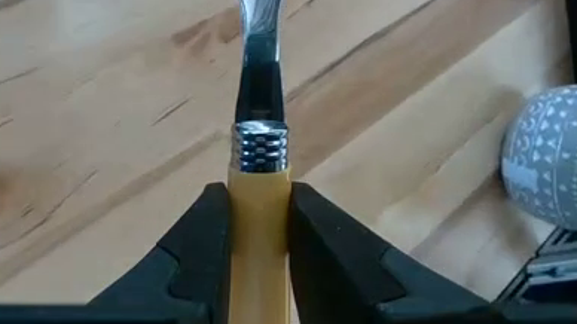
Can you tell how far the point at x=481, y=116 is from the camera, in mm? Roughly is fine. 335 mm
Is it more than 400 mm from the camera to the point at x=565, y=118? No
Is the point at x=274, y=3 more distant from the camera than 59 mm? Yes
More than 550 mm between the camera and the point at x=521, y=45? No
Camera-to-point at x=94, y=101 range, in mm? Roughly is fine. 168 mm
